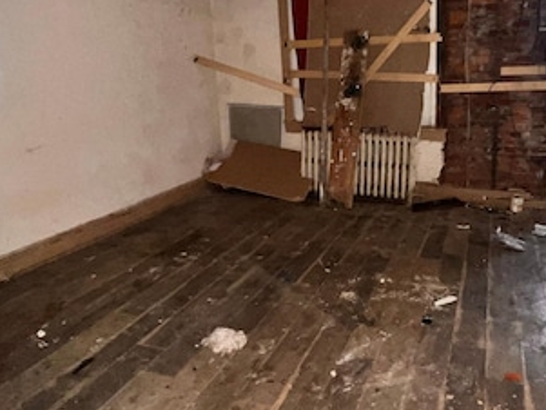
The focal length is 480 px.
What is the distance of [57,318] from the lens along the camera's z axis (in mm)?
2706

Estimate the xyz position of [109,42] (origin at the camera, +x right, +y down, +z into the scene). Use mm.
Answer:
(-1130, -1195, 3716)

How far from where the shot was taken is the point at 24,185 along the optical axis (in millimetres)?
3259

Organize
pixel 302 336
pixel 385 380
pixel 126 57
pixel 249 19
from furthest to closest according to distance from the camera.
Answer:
1. pixel 249 19
2. pixel 126 57
3. pixel 302 336
4. pixel 385 380

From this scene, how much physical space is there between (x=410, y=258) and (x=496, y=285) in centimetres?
60

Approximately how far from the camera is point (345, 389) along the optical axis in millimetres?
1902

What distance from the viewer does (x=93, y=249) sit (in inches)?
141

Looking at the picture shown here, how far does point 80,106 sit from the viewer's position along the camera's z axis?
3.54 metres

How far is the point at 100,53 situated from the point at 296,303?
2330 millimetres

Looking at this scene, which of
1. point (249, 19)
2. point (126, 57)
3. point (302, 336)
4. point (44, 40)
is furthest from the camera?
point (249, 19)

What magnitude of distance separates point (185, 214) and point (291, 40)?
183cm

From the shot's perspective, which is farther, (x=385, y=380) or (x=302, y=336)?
(x=302, y=336)

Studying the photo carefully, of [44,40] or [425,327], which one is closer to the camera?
[425,327]

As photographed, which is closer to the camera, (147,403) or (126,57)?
(147,403)

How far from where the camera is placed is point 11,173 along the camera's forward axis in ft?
10.4

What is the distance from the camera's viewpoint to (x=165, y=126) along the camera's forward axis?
14.3ft

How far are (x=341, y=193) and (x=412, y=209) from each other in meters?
0.64

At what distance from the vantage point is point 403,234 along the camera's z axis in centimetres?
344

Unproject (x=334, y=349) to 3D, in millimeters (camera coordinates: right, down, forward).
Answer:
(294, 630, 2162)

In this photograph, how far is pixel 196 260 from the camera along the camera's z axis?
3.27 metres

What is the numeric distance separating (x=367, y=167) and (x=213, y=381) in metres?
2.62

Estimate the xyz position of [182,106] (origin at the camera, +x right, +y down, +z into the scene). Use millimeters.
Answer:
(-758, -907, 4513)

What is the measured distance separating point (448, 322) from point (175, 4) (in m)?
3.49
